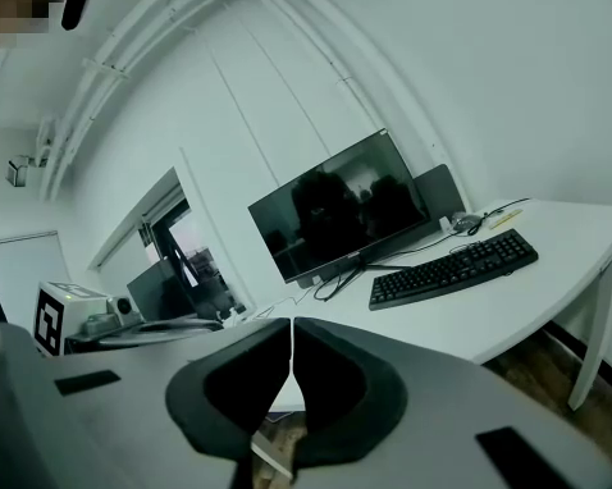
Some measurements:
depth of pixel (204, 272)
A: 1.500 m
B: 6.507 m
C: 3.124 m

A: 1.500 m

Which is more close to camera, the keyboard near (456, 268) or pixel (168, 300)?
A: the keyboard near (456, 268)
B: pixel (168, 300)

A: the keyboard near (456, 268)

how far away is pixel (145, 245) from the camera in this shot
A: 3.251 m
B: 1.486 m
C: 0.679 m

B: 1.486 m

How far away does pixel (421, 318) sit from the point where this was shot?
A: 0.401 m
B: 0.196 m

A: 0.401 m

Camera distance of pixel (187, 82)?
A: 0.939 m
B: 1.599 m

A: 0.939 m

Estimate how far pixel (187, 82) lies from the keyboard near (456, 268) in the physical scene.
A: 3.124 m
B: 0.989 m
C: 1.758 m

C: 1.758 m

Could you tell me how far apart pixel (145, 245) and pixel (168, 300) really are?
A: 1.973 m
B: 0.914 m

B: 0.914 m

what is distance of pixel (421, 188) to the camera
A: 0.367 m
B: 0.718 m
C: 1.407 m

B: 0.718 m

